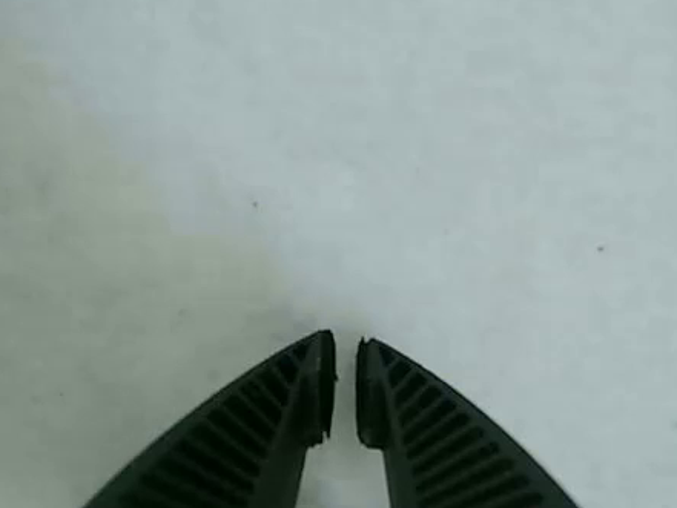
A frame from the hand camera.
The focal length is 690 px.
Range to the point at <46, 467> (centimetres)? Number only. 16.3
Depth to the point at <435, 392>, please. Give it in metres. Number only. 0.113
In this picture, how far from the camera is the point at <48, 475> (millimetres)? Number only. 163
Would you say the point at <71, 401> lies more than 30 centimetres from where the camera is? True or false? false
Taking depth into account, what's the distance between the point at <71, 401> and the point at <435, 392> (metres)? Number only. 0.091
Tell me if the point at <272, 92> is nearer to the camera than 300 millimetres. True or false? true
